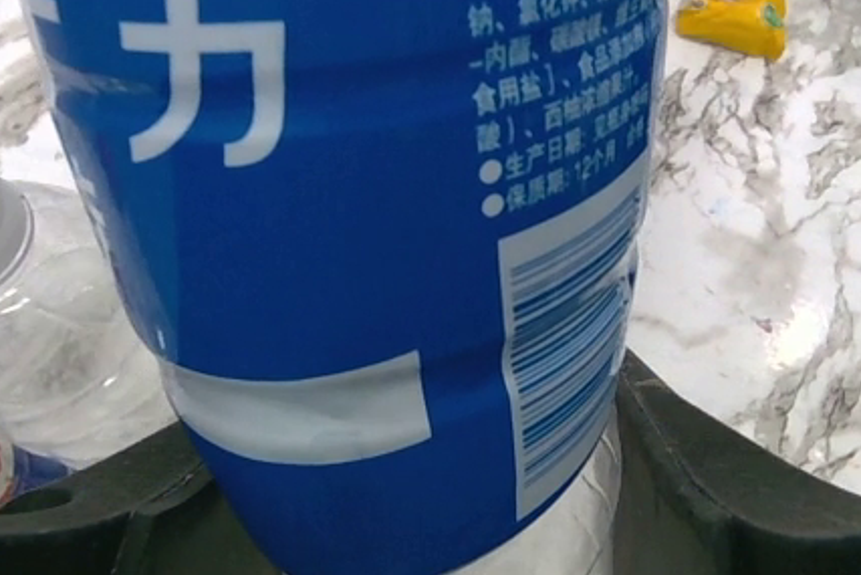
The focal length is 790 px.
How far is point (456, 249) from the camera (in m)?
0.070
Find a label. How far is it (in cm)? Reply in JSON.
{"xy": [349, 23], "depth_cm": 5.9}
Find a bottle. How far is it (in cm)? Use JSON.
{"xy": [3, 313], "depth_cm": 17.6}
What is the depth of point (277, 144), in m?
0.062
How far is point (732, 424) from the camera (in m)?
0.364
